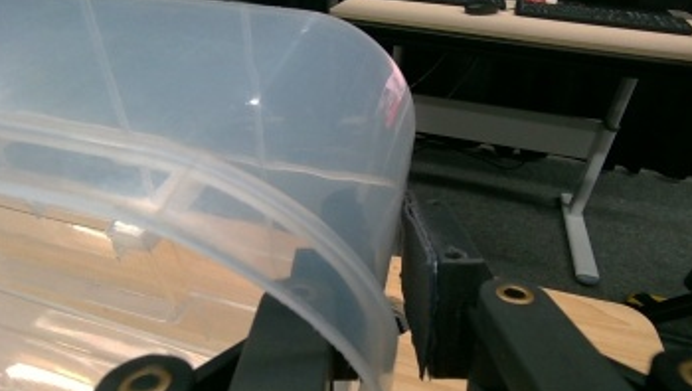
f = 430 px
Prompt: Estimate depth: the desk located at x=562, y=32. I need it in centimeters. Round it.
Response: Estimated at 101 cm.

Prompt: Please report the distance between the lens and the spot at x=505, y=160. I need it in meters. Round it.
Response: Looks like 1.99 m.

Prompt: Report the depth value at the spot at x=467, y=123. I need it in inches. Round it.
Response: Roughly 63 in from the viewpoint.

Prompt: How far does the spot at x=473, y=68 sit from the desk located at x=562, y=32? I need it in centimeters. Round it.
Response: Roughly 74 cm in a straight line.

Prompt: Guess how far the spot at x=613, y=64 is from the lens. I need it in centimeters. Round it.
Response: The camera is 94 cm from the spot at x=613, y=64.

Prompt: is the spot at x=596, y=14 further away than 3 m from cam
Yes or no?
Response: No.

